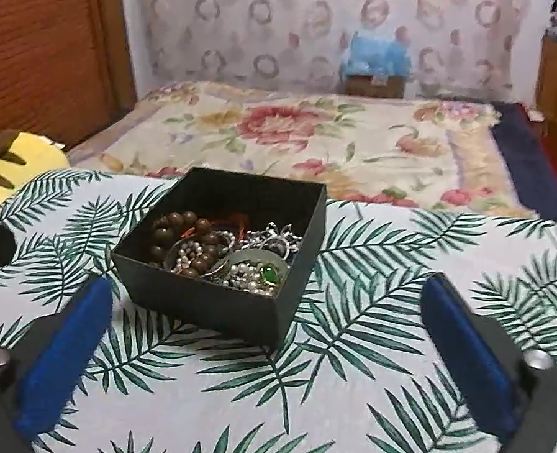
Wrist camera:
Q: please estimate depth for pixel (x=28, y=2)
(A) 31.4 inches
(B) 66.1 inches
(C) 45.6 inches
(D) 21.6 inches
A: A
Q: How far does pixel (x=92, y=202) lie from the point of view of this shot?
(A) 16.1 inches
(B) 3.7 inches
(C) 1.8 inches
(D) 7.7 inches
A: A
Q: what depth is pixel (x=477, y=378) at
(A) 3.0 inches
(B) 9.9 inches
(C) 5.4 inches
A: A
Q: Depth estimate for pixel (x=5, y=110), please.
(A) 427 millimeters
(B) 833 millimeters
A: B
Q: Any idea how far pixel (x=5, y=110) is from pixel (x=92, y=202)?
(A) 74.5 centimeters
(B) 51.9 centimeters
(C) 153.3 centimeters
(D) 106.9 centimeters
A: A
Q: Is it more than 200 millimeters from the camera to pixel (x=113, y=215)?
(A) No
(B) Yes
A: B
